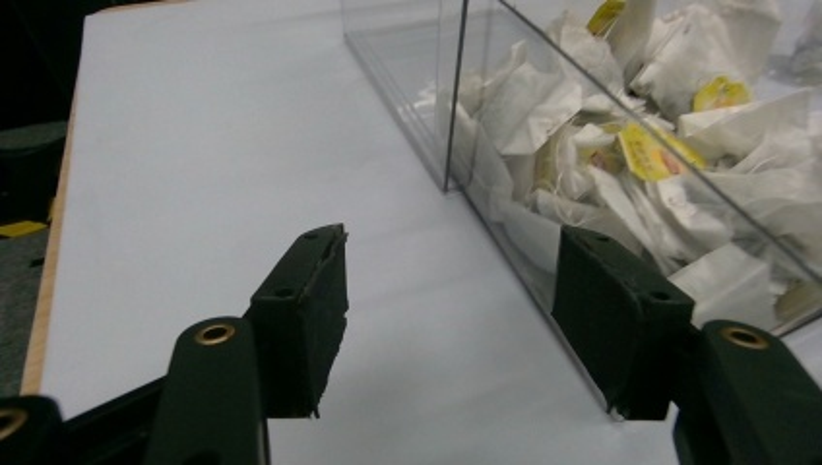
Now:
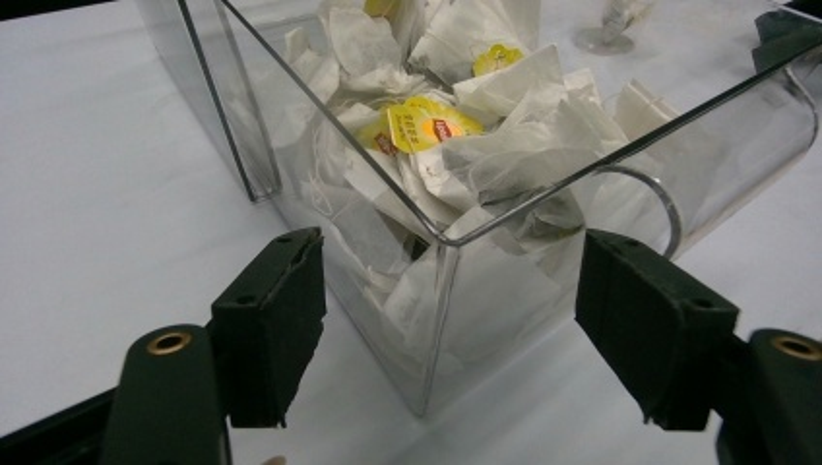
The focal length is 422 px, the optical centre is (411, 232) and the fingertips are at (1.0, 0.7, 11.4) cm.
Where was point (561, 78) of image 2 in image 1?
[805, 123]
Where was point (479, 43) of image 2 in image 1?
[703, 74]
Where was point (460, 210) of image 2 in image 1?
[704, 244]
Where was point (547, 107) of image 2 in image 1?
[792, 152]
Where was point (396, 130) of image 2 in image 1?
[631, 156]
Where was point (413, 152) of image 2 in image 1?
[650, 179]
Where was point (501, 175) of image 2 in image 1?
[755, 217]
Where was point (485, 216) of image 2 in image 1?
[744, 256]
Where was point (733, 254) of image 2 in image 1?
out of view
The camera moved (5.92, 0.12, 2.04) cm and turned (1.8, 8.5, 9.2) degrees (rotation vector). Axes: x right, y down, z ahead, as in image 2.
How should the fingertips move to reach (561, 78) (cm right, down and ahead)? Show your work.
Match in image 1: (805, 123)
Lens distortion: small
Corrected for the turn = (805, 123) rotated by (-1.8, -8.5, -9.2) degrees = (681, 99)
Parallax in x = 681 - 561 = 120 px
Pixels from centre = 681 - 411 = 270 px
Depth = (focal length · move right - pixels from centre · move ahead) / parallax = (422 · 5.92 - 270 · 2.04) / 120 = (2498.24 - 550.8) / 120 = 1947.44 / 120 = 16.2 cm
Right of the camera = (x - centre x) · depth / focal length = (561 - 411) · 16.2 / 422 = 5.8 cm
Down from the camera = (y - centre y) · depth / focal length = (78 - 232) · 16.2 / 422 = -5.9 cm
From the fingertips = (right, down, depth) - fingertips = (5.8, -5.9, 16.2) - (1.0, 0.7, 11.4) = (4.8, -6.6, 4.8) cm
Between the fingers? no
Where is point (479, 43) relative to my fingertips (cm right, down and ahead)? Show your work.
Match in image 1: (703, 74)
Lens distortion: small
Corrected for the turn = (703, 74) rotated by (-1.8, -8.5, -9.2) degrees = (592, 65)
Parallax in x = 592 - 479 = 113 px
Pixels from centre = 592 - 411 = 181 px
Depth = (focal length · move right - pixels from centre · move ahead) / parallax = (422 · 5.92 - 181 · 2.04) / 113 = (2498.24 - 369.24) / 113 = 2129 / 113 = 18.8 cm
Right of the camera = (x - centre x) · depth / focal length = (479 - 411) · 18.8 / 422 = 3.0 cm
Down from the camera = (y - centre y) · depth / focal length = (43 - 232) · 18.8 / 422 = -8.4 cm
From the fingertips = (right, down, depth) - fingertips = (3.0, -8.4, 18.8) - (1.0, 0.7, 11.4) = (2.0, -9.1, 7.4) cm
Between the fingers? no
